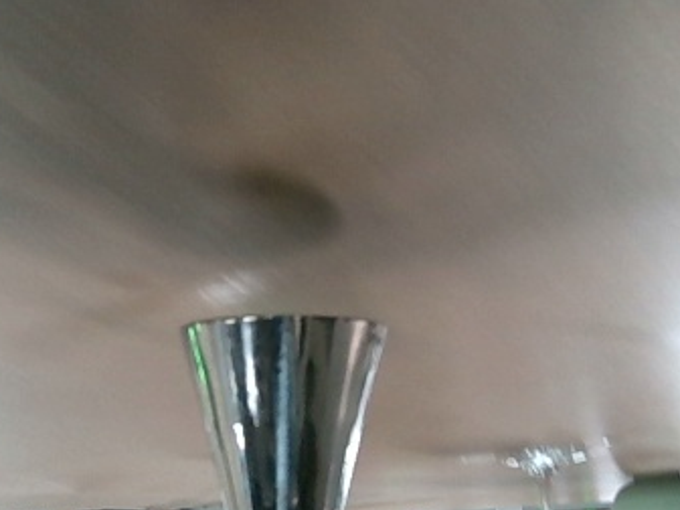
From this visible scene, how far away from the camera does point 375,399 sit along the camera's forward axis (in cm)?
34.9

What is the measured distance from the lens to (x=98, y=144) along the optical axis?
4.94 inches

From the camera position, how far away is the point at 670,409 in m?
0.424

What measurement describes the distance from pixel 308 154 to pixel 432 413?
28.2 cm

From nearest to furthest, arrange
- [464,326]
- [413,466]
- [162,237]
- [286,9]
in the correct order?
1. [286,9]
2. [162,237]
3. [464,326]
4. [413,466]

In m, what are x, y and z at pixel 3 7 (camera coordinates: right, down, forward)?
(-0.040, -0.029, 0.095)

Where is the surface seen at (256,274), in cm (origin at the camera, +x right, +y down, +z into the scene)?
(-2.0, 0.5, 18.7)

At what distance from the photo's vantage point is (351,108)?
0.121 m

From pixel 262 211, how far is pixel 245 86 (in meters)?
0.043

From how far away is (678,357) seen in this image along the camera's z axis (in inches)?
11.85

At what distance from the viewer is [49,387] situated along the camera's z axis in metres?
0.289

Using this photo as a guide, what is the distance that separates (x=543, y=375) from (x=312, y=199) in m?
0.200

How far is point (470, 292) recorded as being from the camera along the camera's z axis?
208 mm

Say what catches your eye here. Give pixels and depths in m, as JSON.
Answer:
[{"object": "small shiny metal cup", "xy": [284, 430], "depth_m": 0.132}]

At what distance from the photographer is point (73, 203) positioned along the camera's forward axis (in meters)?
0.144

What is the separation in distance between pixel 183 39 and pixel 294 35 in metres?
0.014

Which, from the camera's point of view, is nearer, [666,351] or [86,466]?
[666,351]

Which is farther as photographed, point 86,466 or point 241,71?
point 86,466
